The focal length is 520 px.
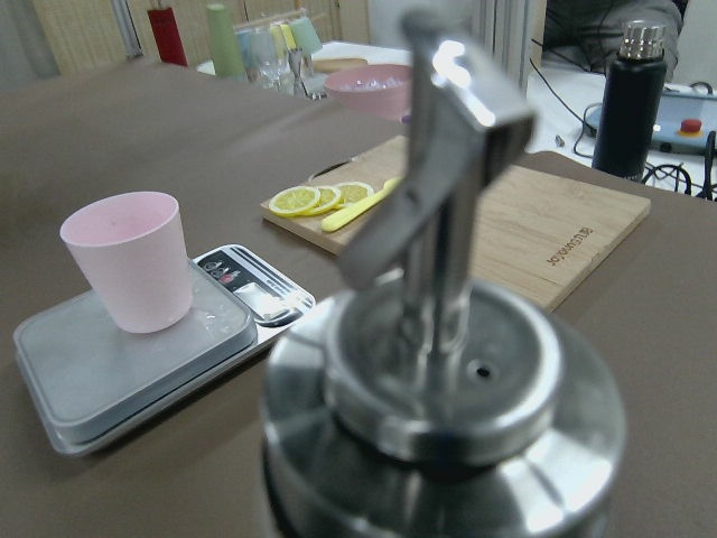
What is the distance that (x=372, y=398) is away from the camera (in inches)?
4.60

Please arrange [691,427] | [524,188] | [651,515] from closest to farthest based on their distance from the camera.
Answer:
[651,515] < [691,427] < [524,188]

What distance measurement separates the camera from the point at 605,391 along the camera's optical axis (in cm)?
13.6

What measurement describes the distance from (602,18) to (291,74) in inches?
31.88

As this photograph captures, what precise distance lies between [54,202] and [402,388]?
702 millimetres

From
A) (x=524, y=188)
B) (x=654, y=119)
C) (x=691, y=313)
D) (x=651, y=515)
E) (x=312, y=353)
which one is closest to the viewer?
(x=312, y=353)

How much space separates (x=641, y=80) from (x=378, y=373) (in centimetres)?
69.7

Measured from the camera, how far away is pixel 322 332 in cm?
14.3

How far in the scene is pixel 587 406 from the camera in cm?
13.0

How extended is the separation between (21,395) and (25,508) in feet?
0.356

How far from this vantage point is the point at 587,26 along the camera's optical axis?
1356 millimetres

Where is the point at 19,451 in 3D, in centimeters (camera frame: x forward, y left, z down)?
(35.0, 23.1, 12.5)

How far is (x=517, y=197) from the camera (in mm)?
531

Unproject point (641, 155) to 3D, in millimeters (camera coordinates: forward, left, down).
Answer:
(721, -392, -156)

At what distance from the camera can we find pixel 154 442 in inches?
13.64

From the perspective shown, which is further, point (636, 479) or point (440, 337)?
point (636, 479)

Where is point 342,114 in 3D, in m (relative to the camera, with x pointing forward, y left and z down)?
(0.846, 0.029, -0.249)

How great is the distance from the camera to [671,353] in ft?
1.193

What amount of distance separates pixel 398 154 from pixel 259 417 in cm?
39.9

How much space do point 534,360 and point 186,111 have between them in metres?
0.954

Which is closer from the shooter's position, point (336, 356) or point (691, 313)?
point (336, 356)

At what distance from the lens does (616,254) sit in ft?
1.517
